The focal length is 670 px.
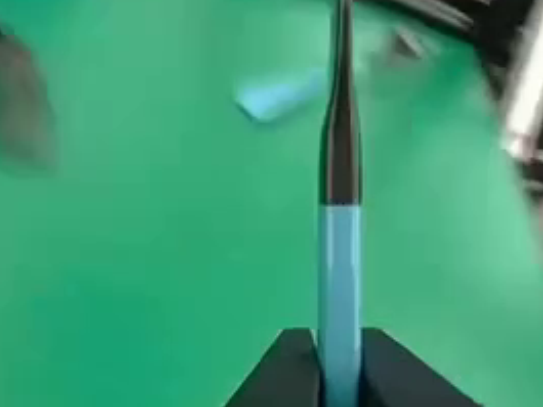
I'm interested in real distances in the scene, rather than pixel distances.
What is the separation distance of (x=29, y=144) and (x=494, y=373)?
27.3cm

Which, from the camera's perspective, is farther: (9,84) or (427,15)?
(427,15)

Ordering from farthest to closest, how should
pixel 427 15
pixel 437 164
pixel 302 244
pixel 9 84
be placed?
1. pixel 427 15
2. pixel 437 164
3. pixel 302 244
4. pixel 9 84

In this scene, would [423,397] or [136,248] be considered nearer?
[423,397]

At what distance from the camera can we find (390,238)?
385 mm

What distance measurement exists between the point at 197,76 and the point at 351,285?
304mm

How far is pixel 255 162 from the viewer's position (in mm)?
363

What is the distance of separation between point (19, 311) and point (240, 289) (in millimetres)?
101

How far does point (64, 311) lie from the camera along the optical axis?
266 millimetres

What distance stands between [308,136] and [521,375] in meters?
0.187

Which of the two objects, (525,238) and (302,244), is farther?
(525,238)

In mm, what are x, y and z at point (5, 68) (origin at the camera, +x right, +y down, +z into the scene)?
(-116, -59, 296)

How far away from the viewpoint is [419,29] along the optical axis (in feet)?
1.732

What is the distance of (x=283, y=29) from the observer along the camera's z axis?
43.9 cm

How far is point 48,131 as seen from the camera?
0.307m

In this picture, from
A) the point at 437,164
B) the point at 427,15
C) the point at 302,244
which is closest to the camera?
the point at 302,244

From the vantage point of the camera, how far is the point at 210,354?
288mm

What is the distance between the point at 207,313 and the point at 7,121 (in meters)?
0.122

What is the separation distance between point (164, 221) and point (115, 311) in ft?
0.178

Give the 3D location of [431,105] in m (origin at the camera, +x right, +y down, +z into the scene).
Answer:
(0.115, -0.070, 0.481)

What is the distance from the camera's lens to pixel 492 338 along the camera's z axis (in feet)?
1.255

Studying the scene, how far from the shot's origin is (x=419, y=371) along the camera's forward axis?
8.5cm

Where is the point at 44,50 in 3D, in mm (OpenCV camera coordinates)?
(-111, -75, 332)
